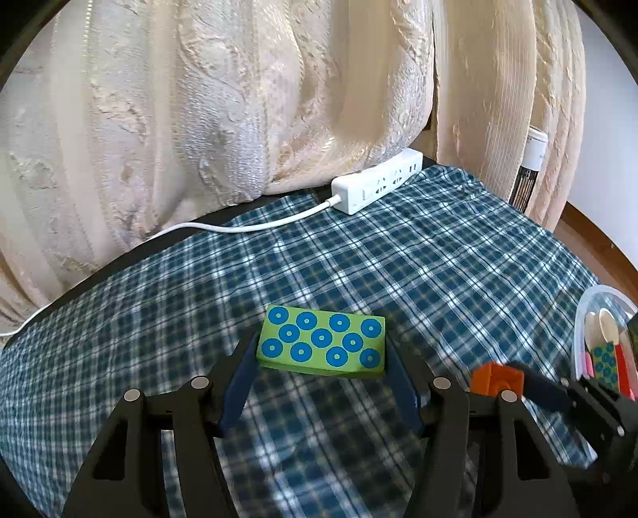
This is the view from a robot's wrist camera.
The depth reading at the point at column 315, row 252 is 266 mm.
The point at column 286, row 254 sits 271 mm from the camera.
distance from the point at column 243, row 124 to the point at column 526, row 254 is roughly 366 mm
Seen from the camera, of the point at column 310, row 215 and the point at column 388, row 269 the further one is the point at column 310, row 215.
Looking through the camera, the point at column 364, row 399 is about 155 mm away.
